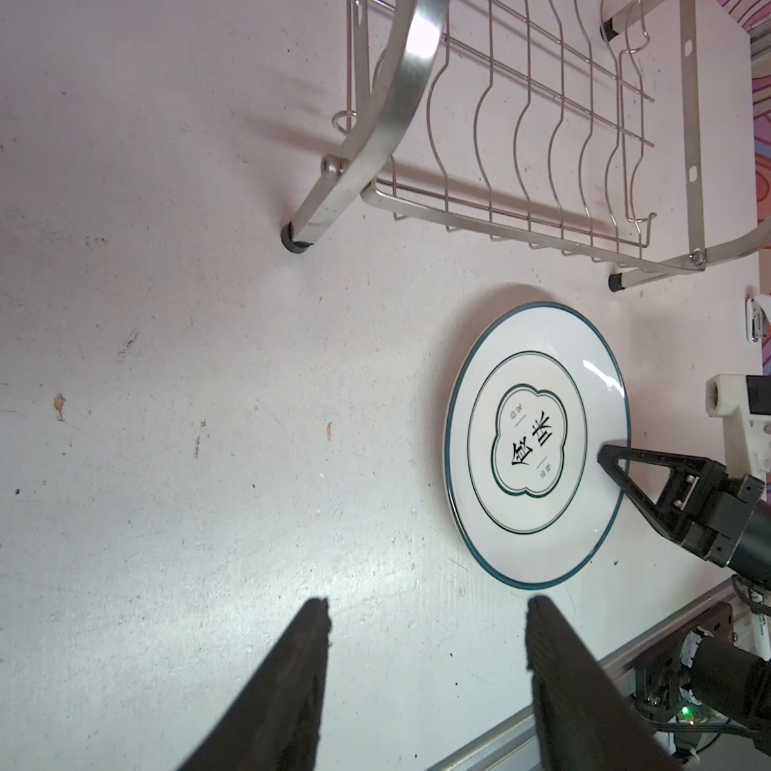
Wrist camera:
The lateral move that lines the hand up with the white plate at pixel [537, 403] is 9.3cm to the right.
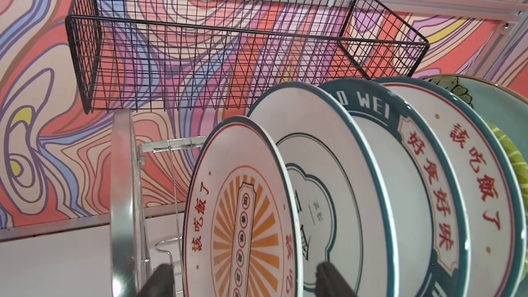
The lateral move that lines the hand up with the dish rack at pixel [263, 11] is 3.6cm to the right.
